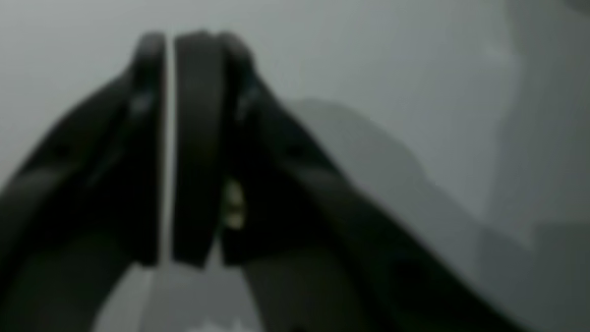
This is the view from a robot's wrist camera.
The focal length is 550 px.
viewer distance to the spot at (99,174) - 0.079 metres
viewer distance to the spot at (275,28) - 0.153 metres
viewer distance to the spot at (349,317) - 0.067 metres
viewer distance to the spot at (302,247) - 0.078 metres
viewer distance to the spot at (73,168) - 0.076 metres
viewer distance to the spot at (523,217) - 0.183 metres
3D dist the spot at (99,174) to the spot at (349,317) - 0.040 metres
